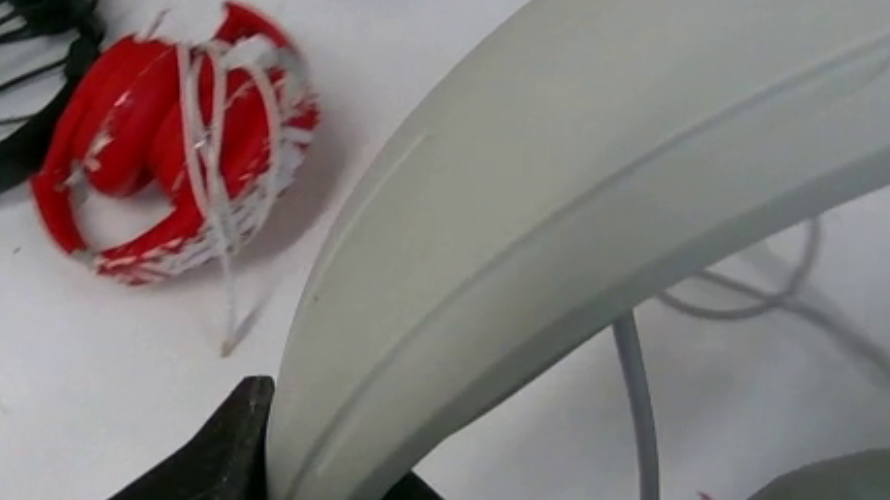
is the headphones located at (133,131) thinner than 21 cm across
yes
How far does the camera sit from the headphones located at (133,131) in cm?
about 38.9 cm
